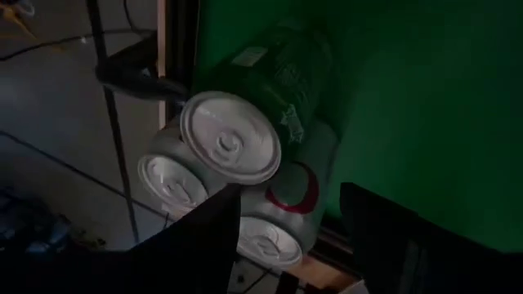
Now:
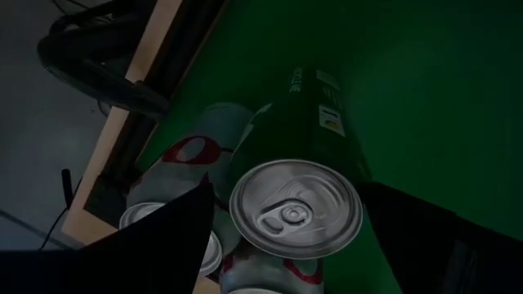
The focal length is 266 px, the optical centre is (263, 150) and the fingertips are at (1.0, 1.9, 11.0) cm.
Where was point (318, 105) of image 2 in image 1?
[248, 47]
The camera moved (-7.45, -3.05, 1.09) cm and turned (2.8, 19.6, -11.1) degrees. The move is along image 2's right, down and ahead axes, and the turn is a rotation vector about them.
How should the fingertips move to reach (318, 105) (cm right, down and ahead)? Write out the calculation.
In image 1: (248, 47)
Lens distortion: small
Corrected for the turn = (248, 47) rotated by (-2.8, -19.6, 11.1) degrees = (174, 45)
Disparity in x = 174 - 318 = -144 px
Pixels from centre = 174 - 263 = -89 px
Depth = (focal length * move right - pixels from centre * move ahead) / disparity = (266 * (-7.45) - (-89) * 1.09) / (-144) = (-1981.7 - (-97.01)) / (-144) = -1884.69 / (-144) = 13.1 cm
Right of the camera = (x - centre x) * depth / focal length = (318 - 263) * 13.1 / 266 = 2.7 cm
Down from the camera = (y - centre y) * depth / focal length = (105 - 150) * 13.1 / 266 = -2.2 cm
From the fingertips = (right, down, depth) - fingertips = (2.7, -2.2, 13.1) - (1.0, 1.9, 11.0) = (1.7, -4.1, 2.1) cm
Is that point where the fingertips would close? no
